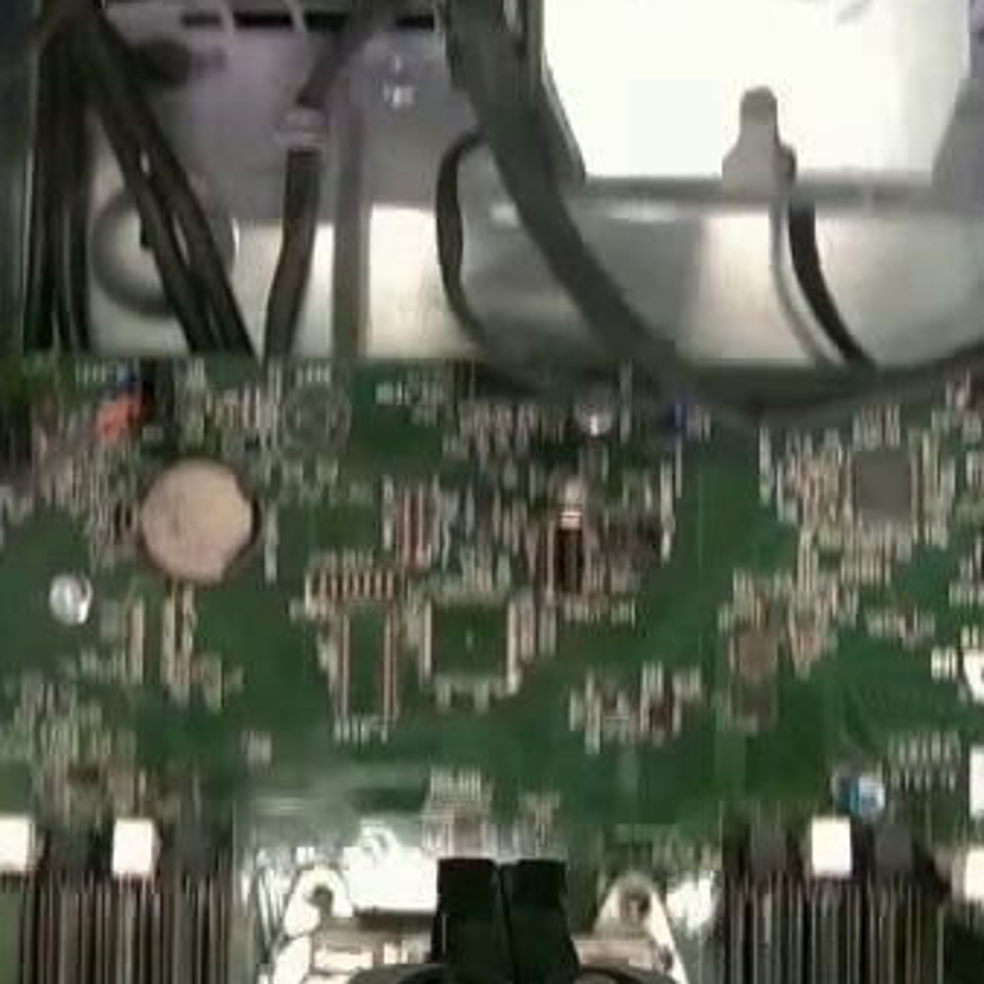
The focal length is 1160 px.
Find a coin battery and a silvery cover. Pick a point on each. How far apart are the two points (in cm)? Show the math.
Coin battery: at (196, 513), depth ≈ 20.3 cm
Silvery cover: at (636, 912), depth ≈ 20.3 cm
Gap in the image plane ≈ 10.5 cm
Depth gap = 20.3 − 20.3 = 0.0 cm
Total distance = √(gap in the image plane² + depth gap²) = √(10.5² + 0.0²) = 10.5 cm
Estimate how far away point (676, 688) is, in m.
0.206
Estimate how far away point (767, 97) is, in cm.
12.9
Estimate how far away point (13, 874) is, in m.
0.191
